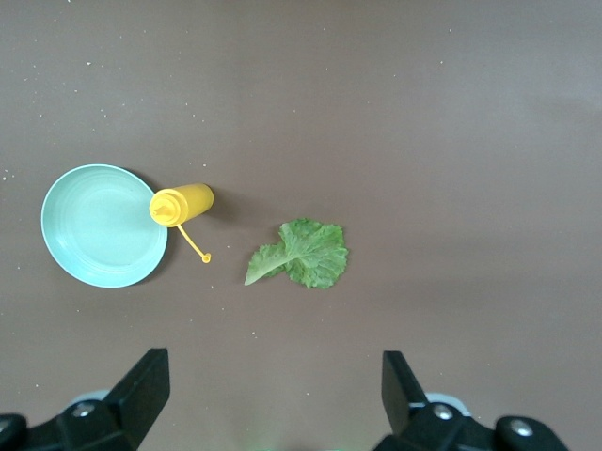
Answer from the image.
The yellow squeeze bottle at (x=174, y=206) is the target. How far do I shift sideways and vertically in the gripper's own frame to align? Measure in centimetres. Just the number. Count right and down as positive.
(-14.1, -5.3)
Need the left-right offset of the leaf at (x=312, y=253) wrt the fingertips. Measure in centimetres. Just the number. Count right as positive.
+2.9
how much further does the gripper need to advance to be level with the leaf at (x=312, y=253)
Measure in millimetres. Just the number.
418
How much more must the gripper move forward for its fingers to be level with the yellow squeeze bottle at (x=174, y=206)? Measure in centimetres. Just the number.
28.1
